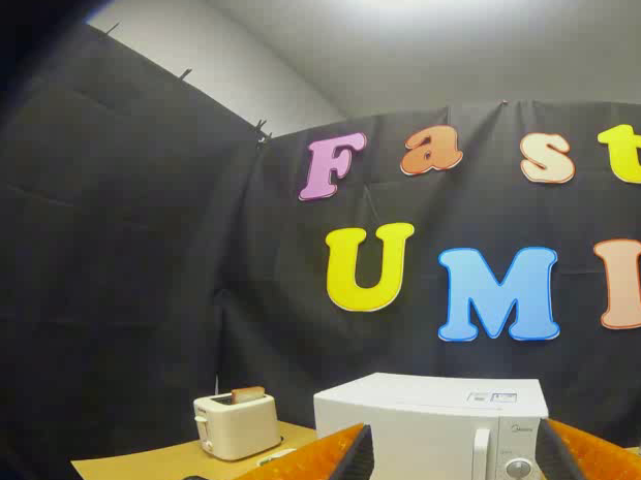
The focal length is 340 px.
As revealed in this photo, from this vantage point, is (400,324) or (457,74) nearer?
(400,324)

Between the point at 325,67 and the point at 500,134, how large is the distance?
1.977 meters

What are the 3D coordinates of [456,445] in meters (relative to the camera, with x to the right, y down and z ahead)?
(0.172, 0.342, 0.376)

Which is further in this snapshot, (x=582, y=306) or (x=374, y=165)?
(x=374, y=165)

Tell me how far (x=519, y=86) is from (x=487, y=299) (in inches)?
85.69

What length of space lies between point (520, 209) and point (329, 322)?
0.712 meters

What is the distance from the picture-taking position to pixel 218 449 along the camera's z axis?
634 millimetres

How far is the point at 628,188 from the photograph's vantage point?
2.334 ft

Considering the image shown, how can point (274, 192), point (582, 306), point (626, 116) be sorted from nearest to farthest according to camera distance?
point (582, 306)
point (626, 116)
point (274, 192)

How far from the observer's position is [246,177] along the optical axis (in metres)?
1.515

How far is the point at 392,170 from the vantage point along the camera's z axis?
116.0 centimetres

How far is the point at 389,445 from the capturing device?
0.434 meters

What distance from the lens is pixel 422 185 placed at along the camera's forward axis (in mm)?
1070

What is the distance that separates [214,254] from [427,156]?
886mm

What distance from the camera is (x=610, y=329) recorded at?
59.9cm

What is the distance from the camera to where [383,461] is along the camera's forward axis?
433mm

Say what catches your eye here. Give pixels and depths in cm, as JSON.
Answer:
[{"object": "shut microwave", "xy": [430, 440], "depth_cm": 39.9}]

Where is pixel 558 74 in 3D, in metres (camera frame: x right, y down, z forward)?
(1.480, -1.492, 1.739)
